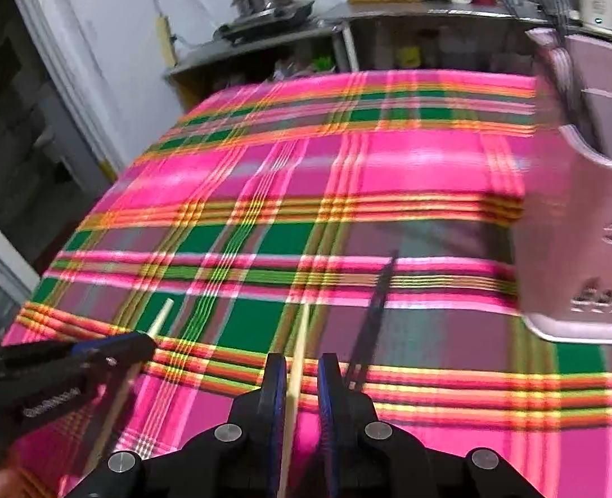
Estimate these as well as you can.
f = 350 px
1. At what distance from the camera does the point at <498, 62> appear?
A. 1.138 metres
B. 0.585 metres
A
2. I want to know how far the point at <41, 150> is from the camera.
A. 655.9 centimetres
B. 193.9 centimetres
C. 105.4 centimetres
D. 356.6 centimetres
B
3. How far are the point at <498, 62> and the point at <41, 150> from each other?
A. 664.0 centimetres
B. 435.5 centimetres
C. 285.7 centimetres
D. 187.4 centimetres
C
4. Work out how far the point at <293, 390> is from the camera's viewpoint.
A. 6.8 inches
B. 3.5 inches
A
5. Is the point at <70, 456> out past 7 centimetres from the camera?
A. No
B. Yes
B
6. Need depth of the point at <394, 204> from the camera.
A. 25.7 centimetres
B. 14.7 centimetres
A
